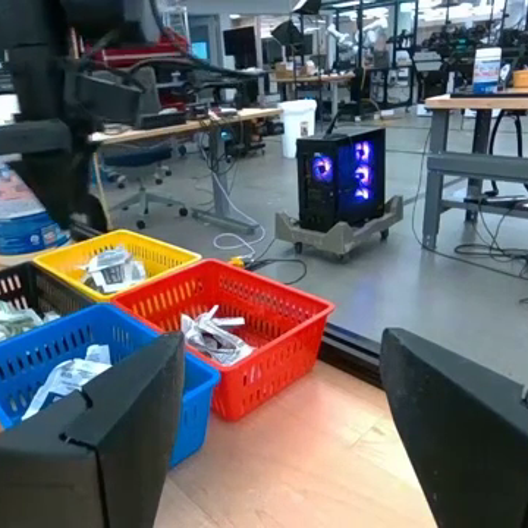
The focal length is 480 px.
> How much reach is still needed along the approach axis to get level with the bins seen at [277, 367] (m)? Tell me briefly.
0.194m from the fingertips.
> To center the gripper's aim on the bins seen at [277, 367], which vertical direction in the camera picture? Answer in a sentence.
Shift down.
